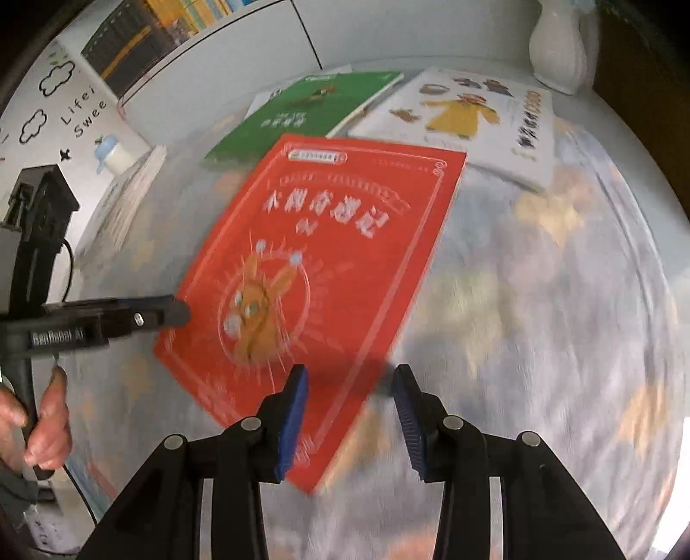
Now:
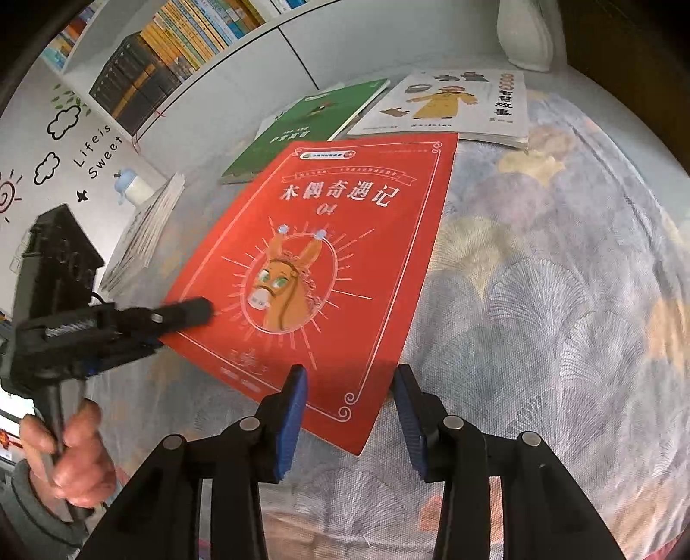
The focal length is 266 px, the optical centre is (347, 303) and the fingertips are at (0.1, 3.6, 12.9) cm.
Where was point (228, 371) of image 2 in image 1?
[201, 393]
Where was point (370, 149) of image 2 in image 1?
[365, 155]
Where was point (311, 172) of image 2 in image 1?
[297, 176]
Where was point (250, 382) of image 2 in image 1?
[221, 410]
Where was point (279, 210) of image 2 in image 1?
[258, 222]
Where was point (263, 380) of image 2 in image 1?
[232, 411]
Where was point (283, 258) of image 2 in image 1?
[256, 281]
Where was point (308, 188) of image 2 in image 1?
[291, 197]
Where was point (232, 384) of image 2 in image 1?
[205, 407]
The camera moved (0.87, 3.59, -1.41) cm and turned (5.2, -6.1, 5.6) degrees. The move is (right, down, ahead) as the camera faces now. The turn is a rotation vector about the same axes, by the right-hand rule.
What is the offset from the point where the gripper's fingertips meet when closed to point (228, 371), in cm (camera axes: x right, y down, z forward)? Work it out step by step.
Same point in image 1: (201, 393)
Lens distortion: too large to triangulate
Depth ~ 14.0 cm
Right of the camera ~ -6.9 cm
Down from the camera ~ 4.0 cm
From the fingertips = (right, down, depth) - fingertips = (-6.9, 4.0, 14.0) - (0.1, 3.6, 12.9) = (-7.0, 0.4, 1.1) cm
Would the fingertips close on that exact spot? no
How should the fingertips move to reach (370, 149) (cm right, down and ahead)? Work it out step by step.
Same point in image 1: (365, 155)
Lens distortion: too large to triangulate
Depth ~ 19.0 cm
Right of the camera ~ 1.9 cm
Down from the camera ~ -12.6 cm
From the fingertips = (right, down, depth) - fingertips = (1.9, -12.6, 19.0) - (0.1, 3.6, 12.9) = (1.8, -16.2, 6.1) cm
Would the fingertips close on that exact spot? no
